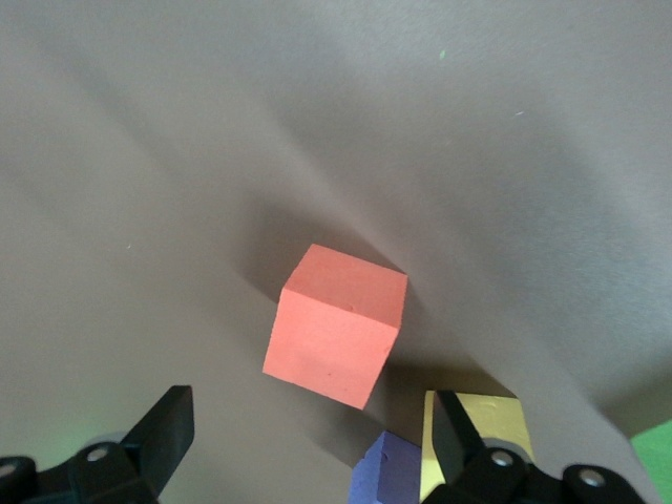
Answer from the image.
The range from the camera to point <257, 390> is 320mm.
The depth of point <446, 338> is 266mm.
A straight line from point <446, 338> to point <257, 390> would be 154mm long.
Measured point to point, point <139, 230> and point <576, 111> are 271mm apart.
